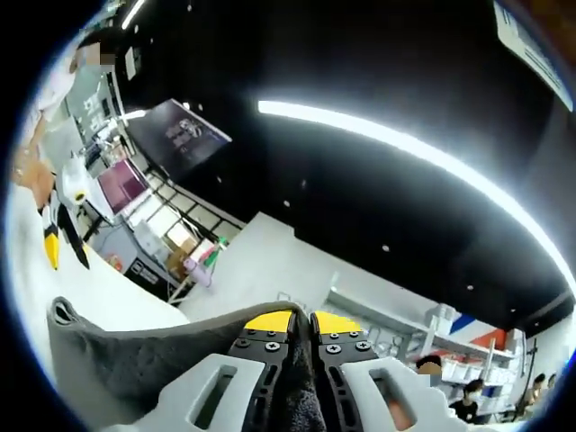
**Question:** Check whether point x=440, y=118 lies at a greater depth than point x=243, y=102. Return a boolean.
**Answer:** False

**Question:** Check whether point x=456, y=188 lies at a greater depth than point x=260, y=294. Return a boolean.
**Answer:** False

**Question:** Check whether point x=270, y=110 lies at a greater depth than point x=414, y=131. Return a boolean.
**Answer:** True

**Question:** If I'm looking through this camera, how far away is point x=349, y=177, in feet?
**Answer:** 6.8ft.

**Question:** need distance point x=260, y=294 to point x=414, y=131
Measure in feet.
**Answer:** 9.1ft.

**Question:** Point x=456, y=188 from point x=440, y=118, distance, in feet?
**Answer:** 2.4ft.

